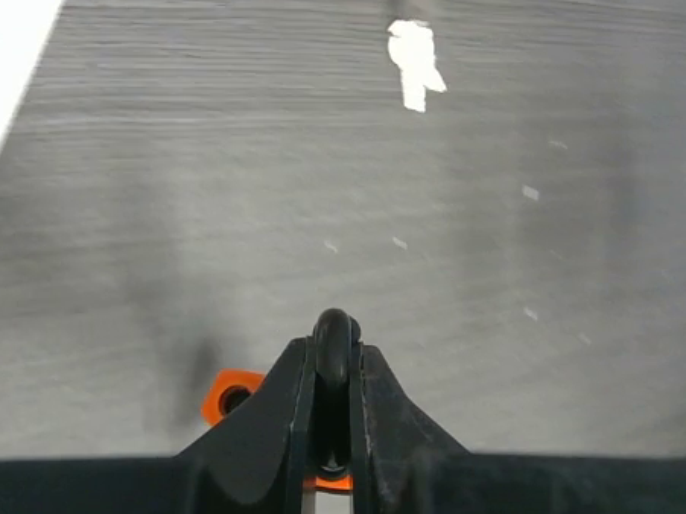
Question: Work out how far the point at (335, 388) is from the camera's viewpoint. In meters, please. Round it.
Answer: I'd estimate 0.12 m.

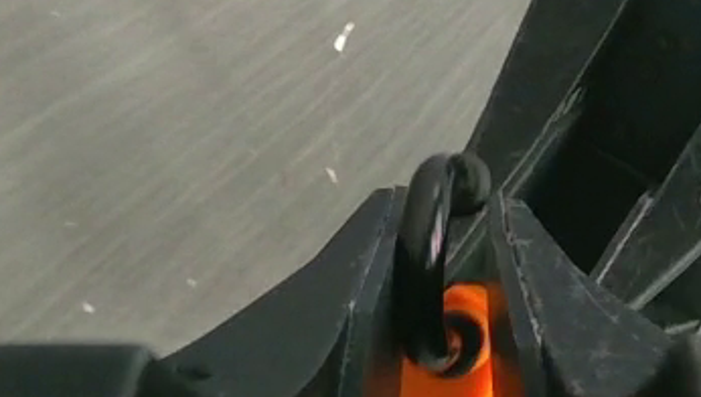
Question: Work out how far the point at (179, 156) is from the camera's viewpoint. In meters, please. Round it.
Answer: I'd estimate 0.41 m.

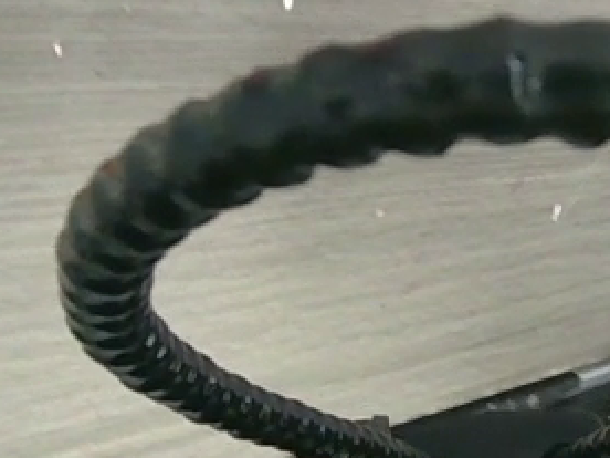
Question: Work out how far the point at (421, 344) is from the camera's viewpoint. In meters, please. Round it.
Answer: I'd estimate 0.44 m.

